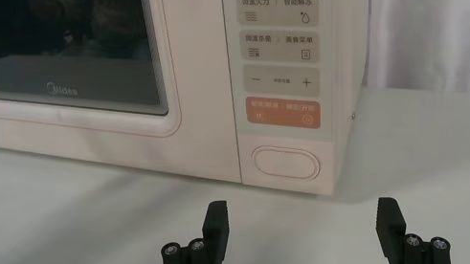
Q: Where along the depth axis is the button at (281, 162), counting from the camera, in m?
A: 0.310 m
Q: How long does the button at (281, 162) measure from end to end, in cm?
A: 5.5 cm
